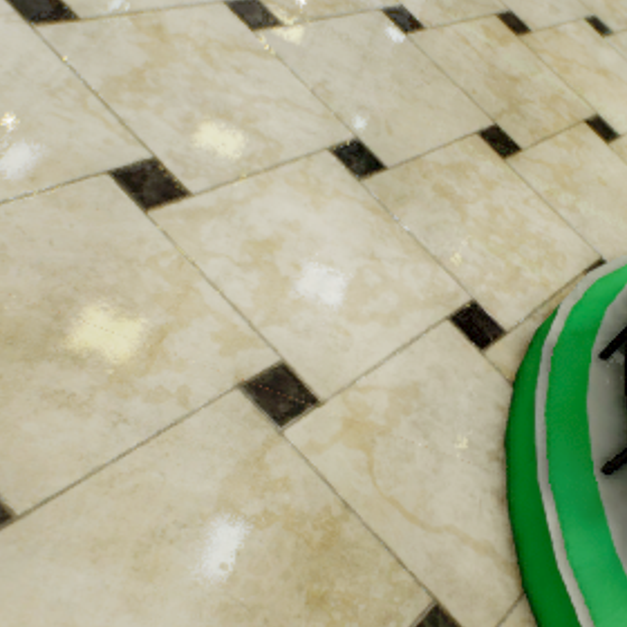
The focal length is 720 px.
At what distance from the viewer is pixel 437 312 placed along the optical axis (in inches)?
52.9

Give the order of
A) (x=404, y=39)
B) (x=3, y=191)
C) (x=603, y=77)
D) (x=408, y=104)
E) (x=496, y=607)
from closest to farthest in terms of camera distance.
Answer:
1. (x=496, y=607)
2. (x=3, y=191)
3. (x=408, y=104)
4. (x=404, y=39)
5. (x=603, y=77)

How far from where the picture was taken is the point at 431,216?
1510mm

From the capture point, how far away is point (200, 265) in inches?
48.8

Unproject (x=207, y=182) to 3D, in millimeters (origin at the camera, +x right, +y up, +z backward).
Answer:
(-172, 223, -1360)

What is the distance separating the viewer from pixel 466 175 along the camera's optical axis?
5.37 feet

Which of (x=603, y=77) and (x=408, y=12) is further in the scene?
(x=603, y=77)

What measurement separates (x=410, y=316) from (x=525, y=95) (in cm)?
96

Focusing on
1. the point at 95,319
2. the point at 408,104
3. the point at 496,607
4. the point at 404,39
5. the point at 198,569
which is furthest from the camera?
the point at 404,39

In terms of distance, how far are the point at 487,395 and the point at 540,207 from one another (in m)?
0.62

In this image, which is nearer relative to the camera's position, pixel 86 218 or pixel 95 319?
pixel 95 319

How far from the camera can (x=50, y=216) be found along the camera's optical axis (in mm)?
1209

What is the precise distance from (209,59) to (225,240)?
0.48m

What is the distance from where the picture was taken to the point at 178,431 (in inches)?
41.1

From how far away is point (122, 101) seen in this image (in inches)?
55.7

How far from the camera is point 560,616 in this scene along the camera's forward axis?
0.95 meters

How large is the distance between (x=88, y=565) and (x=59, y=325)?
13.8 inches

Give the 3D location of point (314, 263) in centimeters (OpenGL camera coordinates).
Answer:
(1, 8, -132)

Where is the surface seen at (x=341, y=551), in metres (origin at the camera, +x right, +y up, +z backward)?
(0.04, -0.34, -1.00)

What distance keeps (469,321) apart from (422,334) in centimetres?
12

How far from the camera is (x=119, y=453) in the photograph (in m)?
1.00

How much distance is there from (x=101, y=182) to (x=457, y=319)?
649 mm

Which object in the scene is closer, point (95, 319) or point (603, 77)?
point (95, 319)
